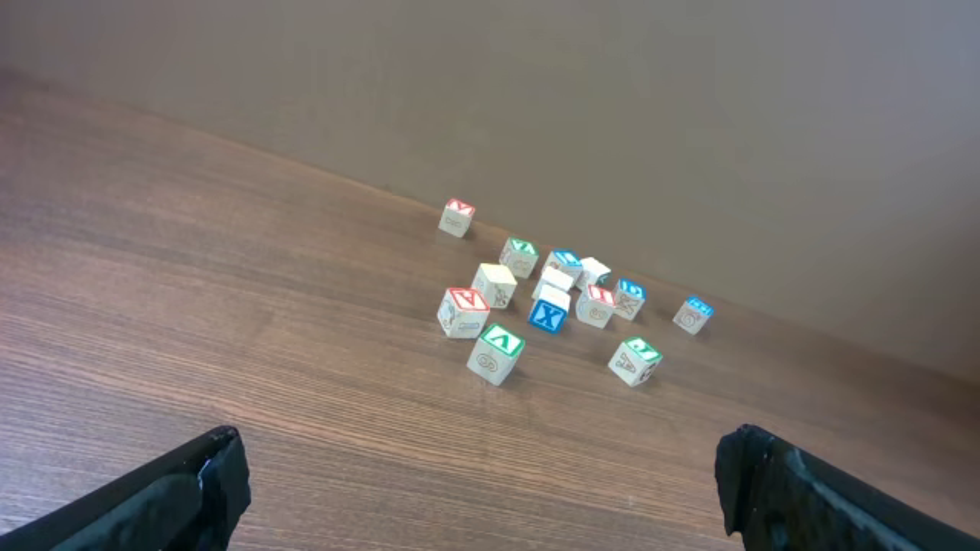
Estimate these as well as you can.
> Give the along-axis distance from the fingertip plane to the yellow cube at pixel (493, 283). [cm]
Around 33.5 centimeters forward.
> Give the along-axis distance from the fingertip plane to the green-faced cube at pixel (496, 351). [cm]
Around 23.9 centimeters forward.
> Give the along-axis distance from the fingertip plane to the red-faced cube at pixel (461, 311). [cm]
Around 27.8 centimeters forward.
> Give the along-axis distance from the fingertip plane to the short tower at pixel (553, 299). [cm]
Around 33.8 centimeters forward.
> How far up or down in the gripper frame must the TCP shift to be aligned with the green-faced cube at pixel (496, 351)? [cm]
Go 14.1 centimeters down.
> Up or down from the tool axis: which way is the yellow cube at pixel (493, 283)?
To aim directly at the yellow cube at pixel (493, 283), the end effector must shift, in its own frame, down.
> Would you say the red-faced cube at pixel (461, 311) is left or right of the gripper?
Left, as far as I can tell.
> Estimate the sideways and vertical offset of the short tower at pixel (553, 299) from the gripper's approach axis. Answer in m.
The alignment correction needed for the short tower at pixel (553, 299) in the end effector's frame is 0.058 meters to the right and 0.151 meters down.
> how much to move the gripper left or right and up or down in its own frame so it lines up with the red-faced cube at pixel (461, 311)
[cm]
It's 2.4 centimeters to the left and 12.9 centimeters down in the gripper's frame.
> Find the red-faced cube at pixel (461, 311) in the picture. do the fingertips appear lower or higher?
The fingertips are lower in the picture.
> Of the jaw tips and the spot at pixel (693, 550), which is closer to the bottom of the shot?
The spot at pixel (693, 550) is closer to the bottom edge than the jaw tips.
